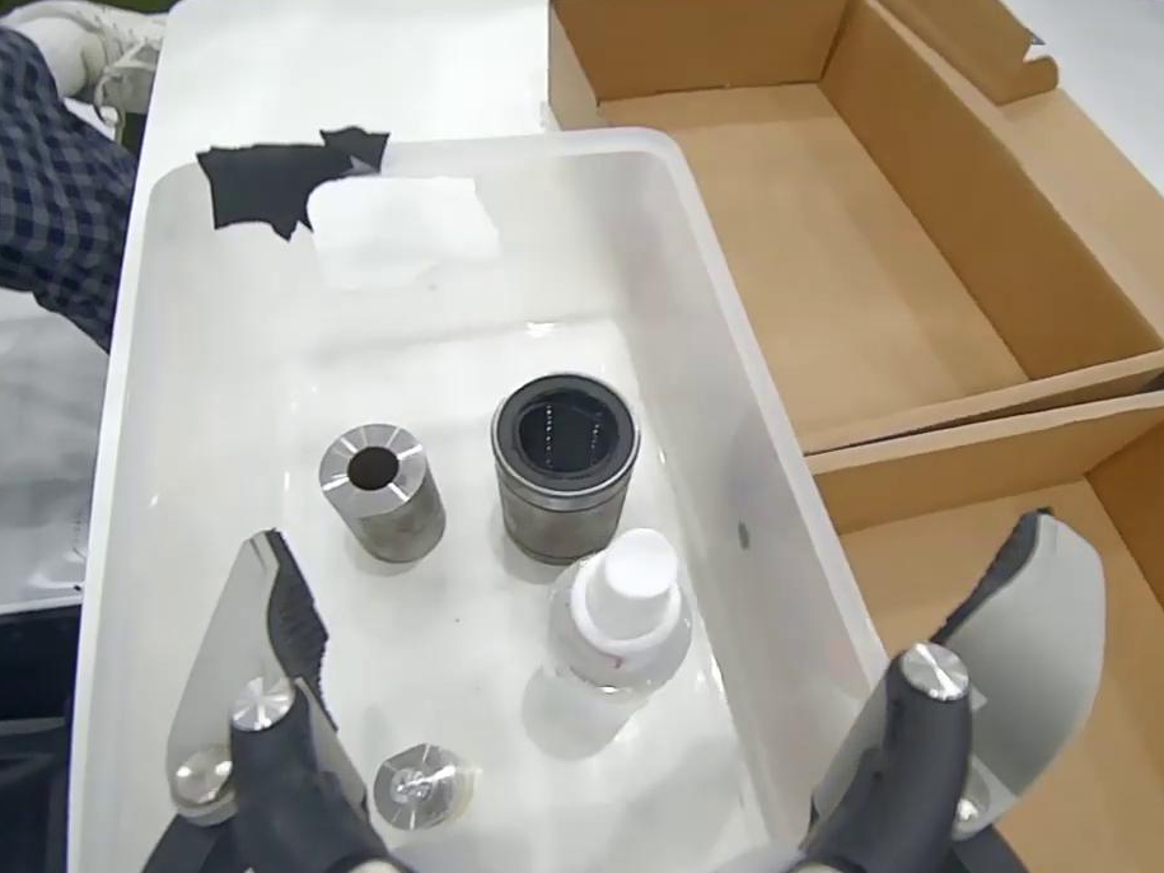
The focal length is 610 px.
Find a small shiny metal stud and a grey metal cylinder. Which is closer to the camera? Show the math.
Small shiny metal stud: at (420, 783), depth ~ 19.0 cm
Grey metal cylinder: at (384, 488), depth ~ 21.6 cm
Comparison: 19.0 < 21.6
Closer to the camera: small shiny metal stud
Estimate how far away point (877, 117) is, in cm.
39.8
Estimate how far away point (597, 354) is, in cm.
31.4
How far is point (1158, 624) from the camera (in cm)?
27.5
